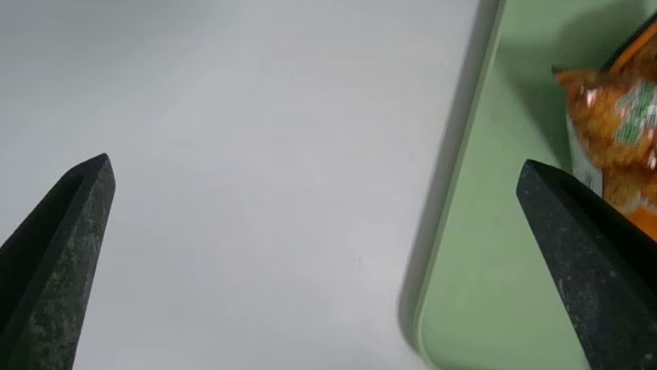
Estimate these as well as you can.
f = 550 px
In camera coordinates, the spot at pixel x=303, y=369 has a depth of 31 cm.
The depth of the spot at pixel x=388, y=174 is 31 cm.
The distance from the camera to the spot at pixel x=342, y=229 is 31 cm.
